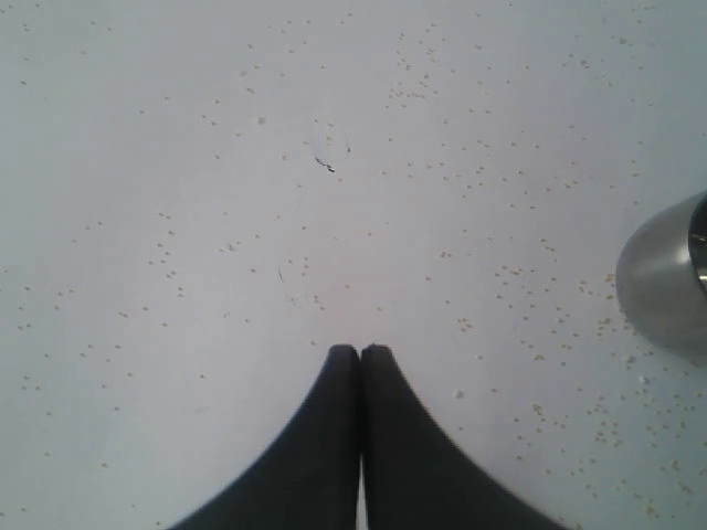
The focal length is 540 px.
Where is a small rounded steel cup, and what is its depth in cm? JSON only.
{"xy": [665, 277], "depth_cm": 23.2}
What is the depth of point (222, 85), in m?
0.335
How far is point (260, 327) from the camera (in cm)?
29.4
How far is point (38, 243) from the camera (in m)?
0.310
